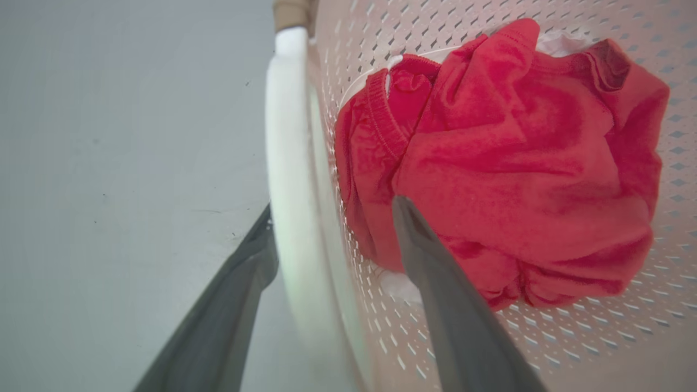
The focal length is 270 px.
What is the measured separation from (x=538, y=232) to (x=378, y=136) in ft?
0.431

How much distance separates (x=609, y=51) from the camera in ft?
0.686

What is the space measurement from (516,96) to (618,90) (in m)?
0.084

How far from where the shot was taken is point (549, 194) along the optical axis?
18.9 centimetres

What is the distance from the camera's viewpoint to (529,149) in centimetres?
20.3

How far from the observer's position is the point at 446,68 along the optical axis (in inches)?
8.25

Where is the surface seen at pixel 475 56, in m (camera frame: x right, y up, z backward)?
(0.100, 0.102, -0.203)

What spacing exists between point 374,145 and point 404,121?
42 mm

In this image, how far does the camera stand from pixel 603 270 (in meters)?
0.183

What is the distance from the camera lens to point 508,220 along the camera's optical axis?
0.615 feet

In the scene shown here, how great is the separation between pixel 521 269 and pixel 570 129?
0.116m

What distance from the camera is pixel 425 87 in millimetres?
213

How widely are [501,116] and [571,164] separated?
0.062 metres

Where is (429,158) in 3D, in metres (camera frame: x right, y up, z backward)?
(0.061, 0.021, -0.197)

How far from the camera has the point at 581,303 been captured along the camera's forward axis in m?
0.198

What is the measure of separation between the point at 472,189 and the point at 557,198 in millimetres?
63

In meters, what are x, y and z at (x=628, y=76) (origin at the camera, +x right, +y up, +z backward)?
(0.230, 0.091, -0.203)

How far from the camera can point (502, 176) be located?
193 mm
